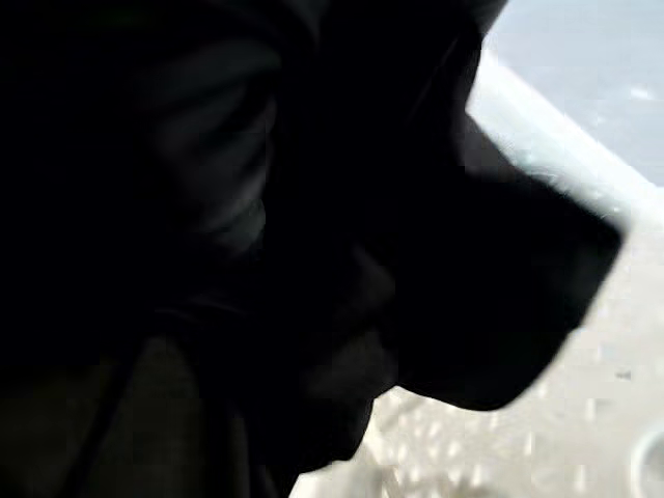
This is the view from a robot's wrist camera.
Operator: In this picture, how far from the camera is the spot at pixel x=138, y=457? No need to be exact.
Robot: roughly 46 millimeters
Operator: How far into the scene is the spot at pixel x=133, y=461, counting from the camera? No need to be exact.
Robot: roughly 45 millimeters
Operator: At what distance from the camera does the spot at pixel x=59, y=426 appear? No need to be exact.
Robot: roughly 42 millimeters
